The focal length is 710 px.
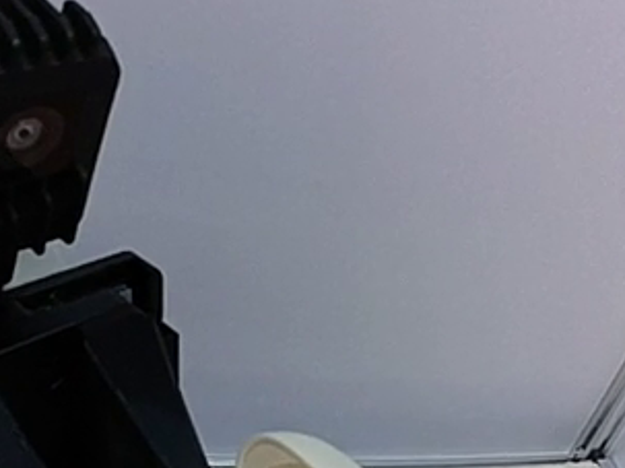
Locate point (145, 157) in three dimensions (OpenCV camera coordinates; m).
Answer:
(-0.127, -0.059, 0.525)

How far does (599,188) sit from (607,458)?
1.204 ft

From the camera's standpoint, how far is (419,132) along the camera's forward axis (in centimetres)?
56.0

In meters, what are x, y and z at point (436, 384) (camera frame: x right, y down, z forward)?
(0.128, 0.154, 0.705)

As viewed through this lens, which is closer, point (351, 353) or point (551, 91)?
point (551, 91)

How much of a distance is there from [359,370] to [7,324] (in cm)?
54.3

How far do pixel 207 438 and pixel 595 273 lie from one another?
1.403ft

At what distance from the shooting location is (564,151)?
594 millimetres

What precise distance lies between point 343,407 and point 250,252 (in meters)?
0.21

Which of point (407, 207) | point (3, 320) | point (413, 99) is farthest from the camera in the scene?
point (407, 207)

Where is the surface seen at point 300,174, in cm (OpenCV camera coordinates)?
(-1.0, -4.7, 55.9)

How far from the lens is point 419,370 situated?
69.1cm

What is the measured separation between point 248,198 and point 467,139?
0.610ft

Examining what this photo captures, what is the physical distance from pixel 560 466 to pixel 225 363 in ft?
1.31

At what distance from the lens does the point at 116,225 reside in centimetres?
54.8

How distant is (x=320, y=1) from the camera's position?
49.0 centimetres

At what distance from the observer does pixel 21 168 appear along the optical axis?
0.406ft

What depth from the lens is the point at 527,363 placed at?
0.72 m

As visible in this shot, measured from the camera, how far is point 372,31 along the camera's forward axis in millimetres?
510

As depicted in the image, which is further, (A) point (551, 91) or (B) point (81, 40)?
(A) point (551, 91)

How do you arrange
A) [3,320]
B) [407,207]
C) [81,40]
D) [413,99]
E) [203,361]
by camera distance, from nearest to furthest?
[81,40], [3,320], [413,99], [407,207], [203,361]

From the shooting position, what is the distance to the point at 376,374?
0.68m

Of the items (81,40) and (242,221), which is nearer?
(81,40)
